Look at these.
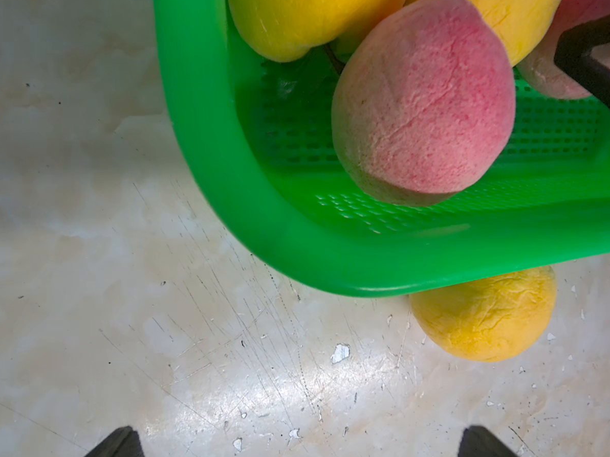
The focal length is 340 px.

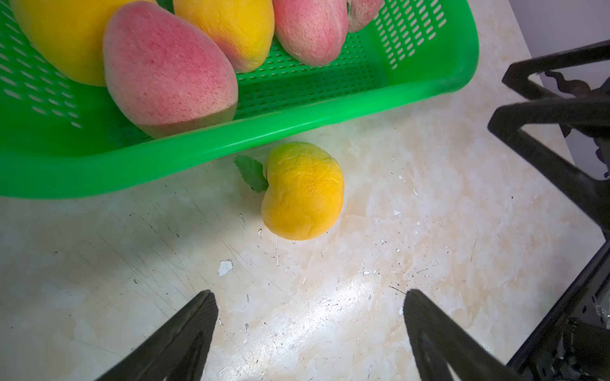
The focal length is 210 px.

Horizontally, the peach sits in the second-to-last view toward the right.
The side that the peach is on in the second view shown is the left.
